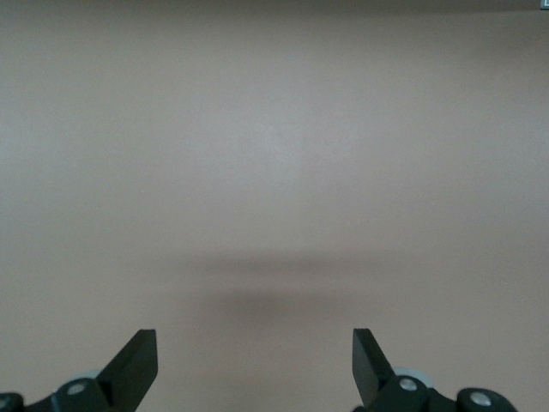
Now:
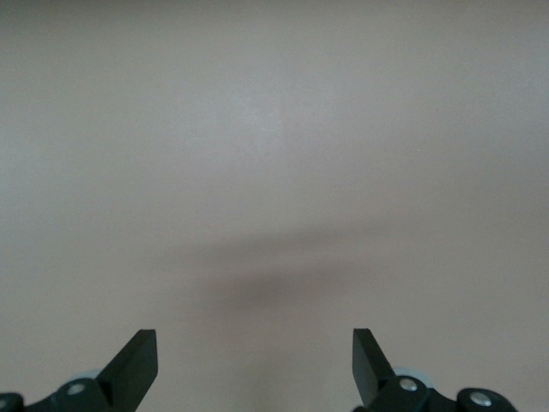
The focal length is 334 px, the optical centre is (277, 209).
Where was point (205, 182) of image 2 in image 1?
[215, 202]
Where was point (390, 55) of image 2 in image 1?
[418, 106]
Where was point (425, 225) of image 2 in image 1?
[430, 280]
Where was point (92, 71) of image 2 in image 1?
[124, 78]
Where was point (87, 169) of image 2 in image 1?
[101, 171]
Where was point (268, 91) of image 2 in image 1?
[292, 123]
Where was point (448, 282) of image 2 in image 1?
[446, 344]
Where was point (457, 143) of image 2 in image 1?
[474, 203]
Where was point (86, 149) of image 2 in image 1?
[104, 152]
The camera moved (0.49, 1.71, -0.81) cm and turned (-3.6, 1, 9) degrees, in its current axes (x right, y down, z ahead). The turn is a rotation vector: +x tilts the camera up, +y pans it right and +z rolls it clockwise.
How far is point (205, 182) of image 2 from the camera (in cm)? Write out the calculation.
Match in image 1: (215, 202)
Lens distortion: small
Without the rotation = (215, 202) rotated by (3.6, -1, -9) degrees = (207, 191)
Shift in y = 191 - 182 = 9 px, too small to triangulate
Estimated depth ≈ 56.8 cm
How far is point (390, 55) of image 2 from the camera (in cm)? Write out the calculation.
Match in image 1: (418, 106)
Lens distortion: small
Without the rotation = (418, 106) rotated by (3.6, -1, -9) degrees = (395, 62)
Shift in y = 62 - 55 = 7 px, too small to triangulate
Estimated depth ≈ 53.8 cm
